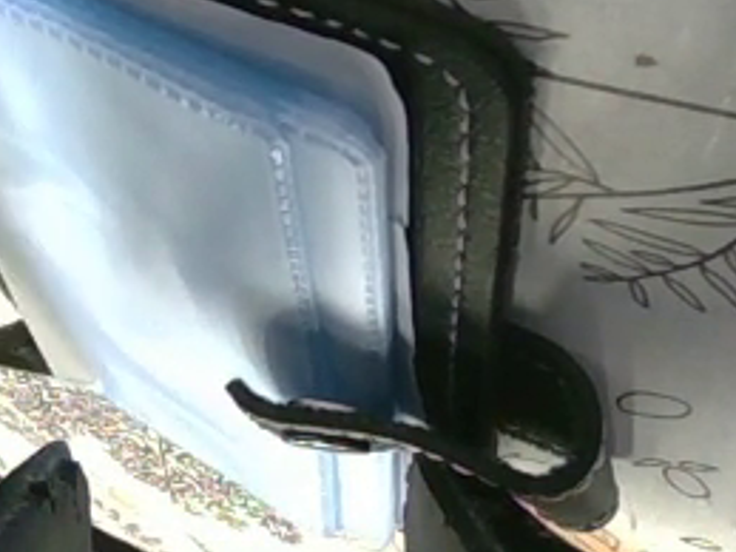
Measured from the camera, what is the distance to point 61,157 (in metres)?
0.122

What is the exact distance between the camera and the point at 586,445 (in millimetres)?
124

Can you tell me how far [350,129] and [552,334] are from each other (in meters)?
0.033

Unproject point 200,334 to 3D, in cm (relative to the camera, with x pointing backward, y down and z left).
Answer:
(-13.9, 0.7, 1.9)

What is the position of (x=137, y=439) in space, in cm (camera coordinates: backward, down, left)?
(-22.2, 3.0, 4.2)

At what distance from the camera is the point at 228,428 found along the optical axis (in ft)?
0.513

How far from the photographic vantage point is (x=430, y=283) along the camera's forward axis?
0.113m

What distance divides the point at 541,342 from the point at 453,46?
39 mm

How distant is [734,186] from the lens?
0.091 meters

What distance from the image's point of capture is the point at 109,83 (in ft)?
0.351

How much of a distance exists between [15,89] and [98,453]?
14.0 cm

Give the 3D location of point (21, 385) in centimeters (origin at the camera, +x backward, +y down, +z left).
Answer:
(-23.4, 2.1, 6.8)

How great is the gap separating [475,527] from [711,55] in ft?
0.165

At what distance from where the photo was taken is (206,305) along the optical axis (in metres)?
0.132

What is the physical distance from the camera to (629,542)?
0.491 feet

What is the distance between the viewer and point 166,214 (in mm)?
121
